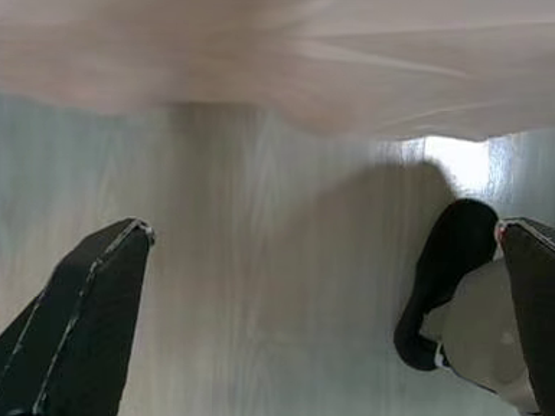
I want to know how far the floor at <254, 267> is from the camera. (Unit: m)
0.670 metres
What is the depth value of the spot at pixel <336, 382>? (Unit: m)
0.669 metres
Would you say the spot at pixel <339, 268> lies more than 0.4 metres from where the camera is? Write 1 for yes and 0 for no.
1
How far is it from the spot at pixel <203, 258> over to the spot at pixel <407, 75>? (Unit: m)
0.424 metres
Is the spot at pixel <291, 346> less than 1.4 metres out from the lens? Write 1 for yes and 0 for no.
1
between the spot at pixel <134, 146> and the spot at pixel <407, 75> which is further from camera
the spot at pixel <134, 146>
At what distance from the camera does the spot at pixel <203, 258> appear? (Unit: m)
0.677 metres
